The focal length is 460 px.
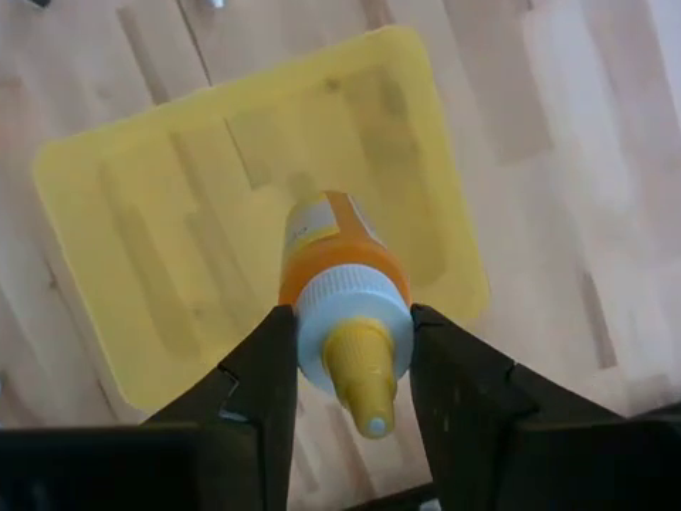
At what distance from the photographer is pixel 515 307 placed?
36.5cm

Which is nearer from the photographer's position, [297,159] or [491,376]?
[491,376]

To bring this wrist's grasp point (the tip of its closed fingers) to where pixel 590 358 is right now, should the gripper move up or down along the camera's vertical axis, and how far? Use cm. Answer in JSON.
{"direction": "down", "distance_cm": 6.3}

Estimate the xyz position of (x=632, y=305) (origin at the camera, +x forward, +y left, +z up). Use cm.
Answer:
(36.6, -22.4, -3.9)

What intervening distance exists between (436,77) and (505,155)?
7.6 cm

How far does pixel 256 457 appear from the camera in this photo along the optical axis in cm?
5.9

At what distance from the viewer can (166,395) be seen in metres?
0.375

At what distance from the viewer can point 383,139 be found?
13.42 inches

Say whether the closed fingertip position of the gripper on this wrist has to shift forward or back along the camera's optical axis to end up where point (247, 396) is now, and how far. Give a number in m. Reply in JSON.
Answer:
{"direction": "back", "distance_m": 0.045}

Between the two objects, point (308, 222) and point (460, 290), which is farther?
point (460, 290)

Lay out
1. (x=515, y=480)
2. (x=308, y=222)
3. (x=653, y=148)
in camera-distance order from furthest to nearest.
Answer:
(x=653, y=148) → (x=308, y=222) → (x=515, y=480)

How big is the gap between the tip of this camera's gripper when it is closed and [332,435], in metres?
0.303

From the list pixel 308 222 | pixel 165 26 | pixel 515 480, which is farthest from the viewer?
pixel 165 26

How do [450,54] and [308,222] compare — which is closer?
[308,222]

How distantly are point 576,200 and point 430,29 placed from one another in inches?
6.50

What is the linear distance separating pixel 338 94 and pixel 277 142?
0.056 m

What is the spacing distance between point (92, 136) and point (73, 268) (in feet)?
0.344

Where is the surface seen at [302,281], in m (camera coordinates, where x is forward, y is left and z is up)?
(0.110, 0.009, -0.006)

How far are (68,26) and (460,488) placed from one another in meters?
0.386

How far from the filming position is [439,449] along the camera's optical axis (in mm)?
93

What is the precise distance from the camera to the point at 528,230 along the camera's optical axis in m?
0.355

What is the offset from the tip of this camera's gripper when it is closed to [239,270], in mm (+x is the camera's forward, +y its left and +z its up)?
(247, 84, 6)

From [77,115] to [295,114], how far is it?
16.4 cm

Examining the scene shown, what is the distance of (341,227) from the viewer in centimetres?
12.8

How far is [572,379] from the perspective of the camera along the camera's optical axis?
1.235 ft

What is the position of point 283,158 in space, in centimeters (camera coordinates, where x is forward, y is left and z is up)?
(34.2, 4.3, 7.2)

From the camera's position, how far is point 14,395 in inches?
14.66
